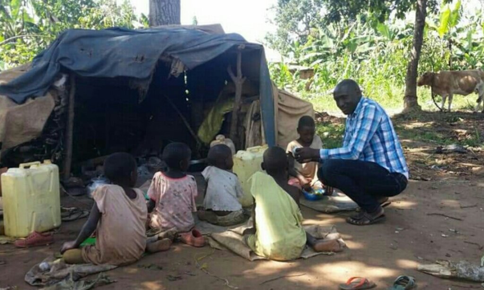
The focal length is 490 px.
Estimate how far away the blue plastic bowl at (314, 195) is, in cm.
540.6
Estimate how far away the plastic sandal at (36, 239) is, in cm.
409.0
